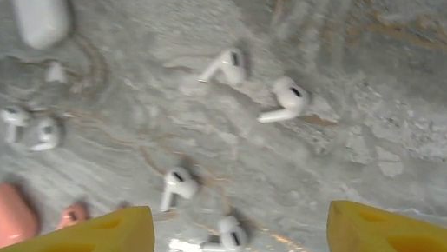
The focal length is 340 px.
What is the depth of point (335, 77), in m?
0.188
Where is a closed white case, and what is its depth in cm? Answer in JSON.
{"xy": [40, 7], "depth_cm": 25.9}
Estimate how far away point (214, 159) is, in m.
0.216
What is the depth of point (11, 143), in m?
0.299
